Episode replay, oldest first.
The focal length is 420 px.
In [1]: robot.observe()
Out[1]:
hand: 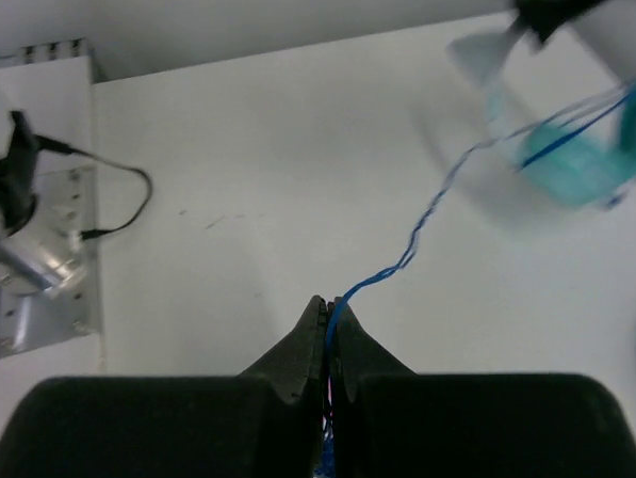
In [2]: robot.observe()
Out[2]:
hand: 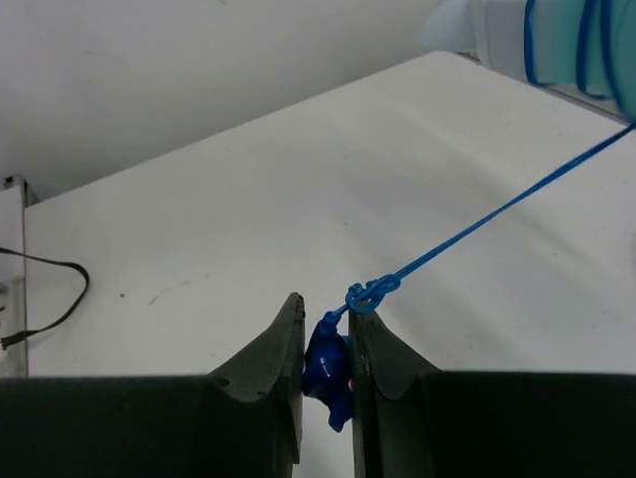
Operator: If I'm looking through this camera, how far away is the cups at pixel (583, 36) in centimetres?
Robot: Its depth is about 13.8 cm.
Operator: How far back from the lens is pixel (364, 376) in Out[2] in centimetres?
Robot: Roughly 7.8 cm.
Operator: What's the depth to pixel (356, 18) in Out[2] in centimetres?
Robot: Maybe 74.5 cm.
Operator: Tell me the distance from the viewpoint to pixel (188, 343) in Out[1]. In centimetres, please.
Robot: Looks like 38.7 cm.
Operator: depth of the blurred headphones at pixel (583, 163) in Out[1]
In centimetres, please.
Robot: Estimated at 33.4 cm.
